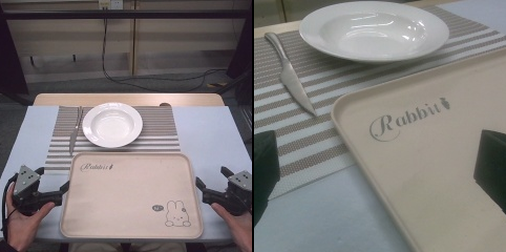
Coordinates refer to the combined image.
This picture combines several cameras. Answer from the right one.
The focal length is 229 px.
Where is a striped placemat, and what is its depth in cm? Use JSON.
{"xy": [262, 120], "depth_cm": 23.2}
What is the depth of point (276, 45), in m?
0.348
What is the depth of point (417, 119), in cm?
23.2
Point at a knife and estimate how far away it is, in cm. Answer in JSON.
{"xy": [291, 79], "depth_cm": 28.4}
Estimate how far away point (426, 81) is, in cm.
27.6
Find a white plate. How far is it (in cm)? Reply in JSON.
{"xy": [374, 31], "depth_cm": 37.7}
